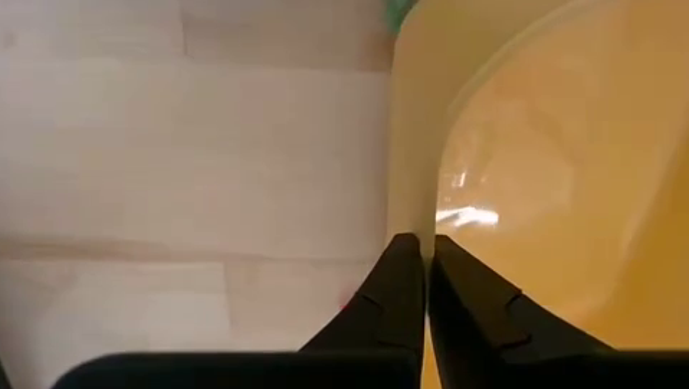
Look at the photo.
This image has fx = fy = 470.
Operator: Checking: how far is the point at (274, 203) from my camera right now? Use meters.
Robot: 0.212 m.
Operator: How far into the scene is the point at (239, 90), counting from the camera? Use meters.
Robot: 0.188 m.
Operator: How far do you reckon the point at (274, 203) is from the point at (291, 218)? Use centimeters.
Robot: 1.0 cm.
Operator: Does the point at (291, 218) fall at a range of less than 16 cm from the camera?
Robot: No.
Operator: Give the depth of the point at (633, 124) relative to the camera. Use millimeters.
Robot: 182 mm.
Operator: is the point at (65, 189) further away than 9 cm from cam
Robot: Yes.
